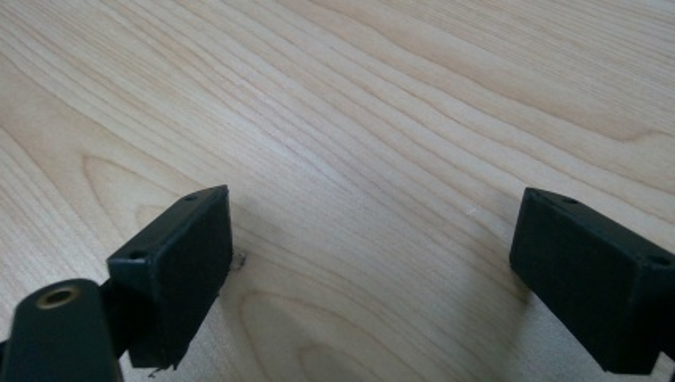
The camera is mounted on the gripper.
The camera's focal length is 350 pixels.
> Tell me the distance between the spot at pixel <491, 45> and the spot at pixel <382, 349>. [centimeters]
12.5 cm.
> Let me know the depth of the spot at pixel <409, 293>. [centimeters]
9.7 cm.
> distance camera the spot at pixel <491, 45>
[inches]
5.6 in.
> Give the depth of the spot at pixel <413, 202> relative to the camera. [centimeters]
11.0 cm.
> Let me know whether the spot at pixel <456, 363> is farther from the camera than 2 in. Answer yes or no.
Yes.
